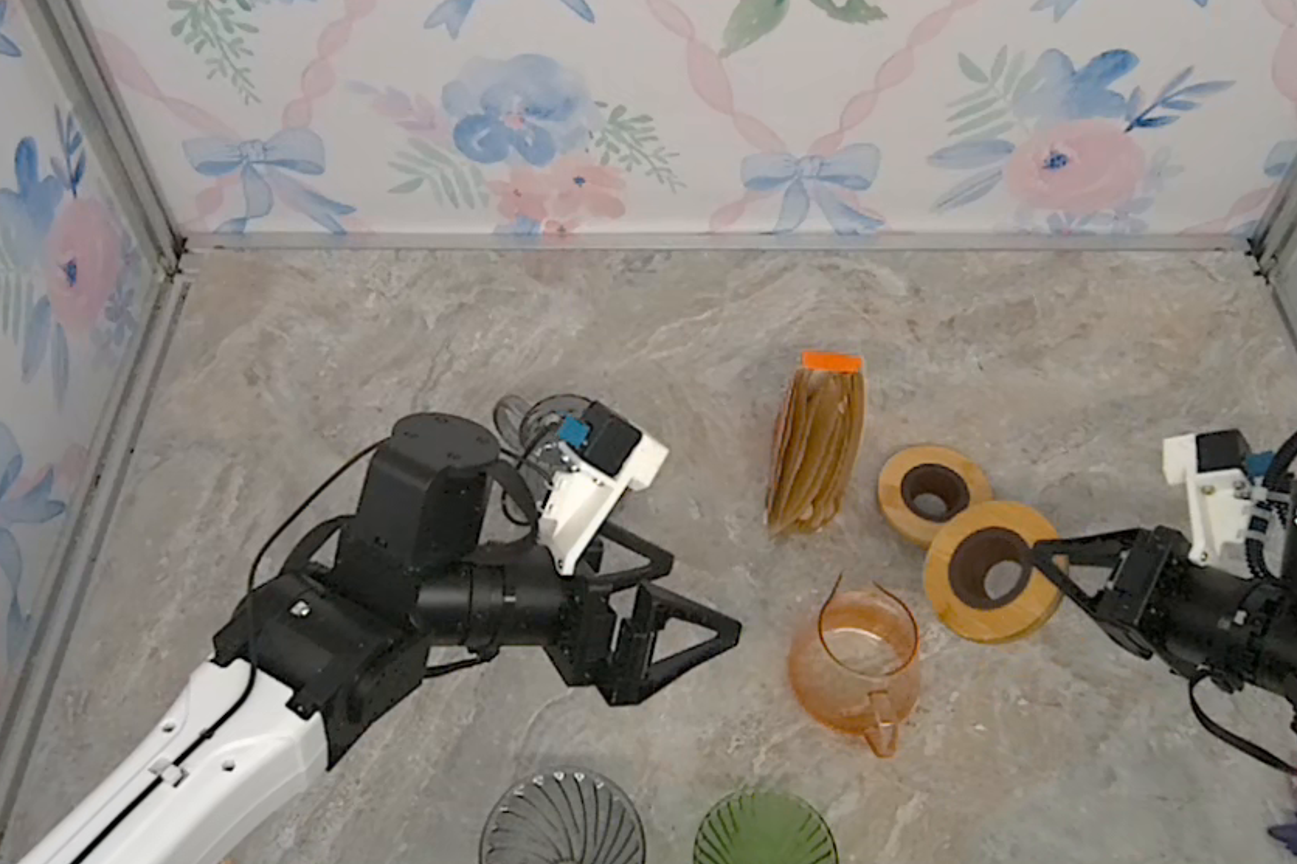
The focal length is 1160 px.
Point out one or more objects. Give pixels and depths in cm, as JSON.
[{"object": "orange glass carafe", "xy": [846, 678], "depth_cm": 95.2}, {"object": "grey glass dripper", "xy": [565, 853], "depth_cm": 82.3}]
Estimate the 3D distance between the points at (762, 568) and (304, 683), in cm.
53.9
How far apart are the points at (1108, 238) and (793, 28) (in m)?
0.460
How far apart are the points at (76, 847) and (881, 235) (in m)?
1.019
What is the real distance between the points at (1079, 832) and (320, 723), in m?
0.605
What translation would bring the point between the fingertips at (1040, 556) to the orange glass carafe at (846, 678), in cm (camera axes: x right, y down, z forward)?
-10.0, 13.0, 17.6
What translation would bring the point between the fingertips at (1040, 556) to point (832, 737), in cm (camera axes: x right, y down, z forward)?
-11.9, 16.3, 12.7
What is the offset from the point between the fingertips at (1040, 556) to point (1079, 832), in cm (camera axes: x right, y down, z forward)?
5.8, 22.0, 8.6
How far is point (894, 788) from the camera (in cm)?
87.6
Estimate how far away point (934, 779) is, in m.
0.882
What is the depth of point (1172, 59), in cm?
112.0
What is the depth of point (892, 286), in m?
1.220
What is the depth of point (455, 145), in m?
1.199
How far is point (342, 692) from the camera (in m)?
0.531
